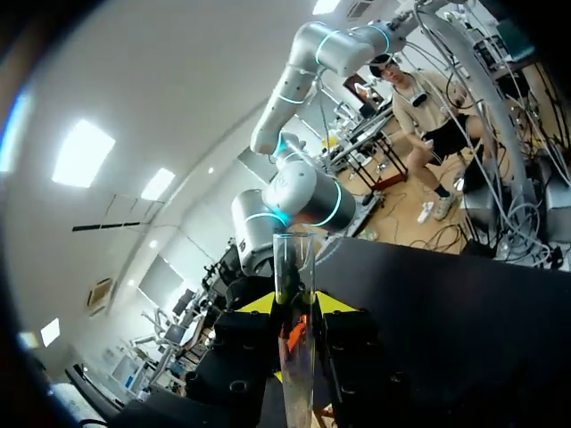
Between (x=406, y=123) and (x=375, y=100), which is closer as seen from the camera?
(x=406, y=123)

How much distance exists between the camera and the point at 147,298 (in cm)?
440.2

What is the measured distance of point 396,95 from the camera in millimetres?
969

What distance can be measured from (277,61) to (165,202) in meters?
3.423

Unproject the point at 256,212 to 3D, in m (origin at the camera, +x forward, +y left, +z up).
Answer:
(0.338, 0.070, 0.020)

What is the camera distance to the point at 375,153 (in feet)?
12.788

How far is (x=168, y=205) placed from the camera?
10.590 ft

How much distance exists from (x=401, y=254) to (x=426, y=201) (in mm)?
1514

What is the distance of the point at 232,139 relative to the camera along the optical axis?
371.1cm

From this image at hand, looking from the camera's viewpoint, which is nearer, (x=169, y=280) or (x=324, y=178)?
(x=324, y=178)

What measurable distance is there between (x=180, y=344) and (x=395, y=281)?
223.4cm

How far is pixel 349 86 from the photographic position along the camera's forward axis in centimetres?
508.0

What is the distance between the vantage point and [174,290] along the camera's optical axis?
15.232 ft

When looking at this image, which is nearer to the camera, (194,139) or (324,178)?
(324,178)

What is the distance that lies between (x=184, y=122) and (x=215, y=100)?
57.9 centimetres

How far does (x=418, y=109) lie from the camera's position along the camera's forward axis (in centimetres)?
91.0

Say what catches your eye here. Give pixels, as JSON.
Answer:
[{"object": "clear glass test tube", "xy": [294, 268]}]

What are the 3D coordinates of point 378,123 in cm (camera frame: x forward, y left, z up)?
(198.1, -105.1, 126.2)
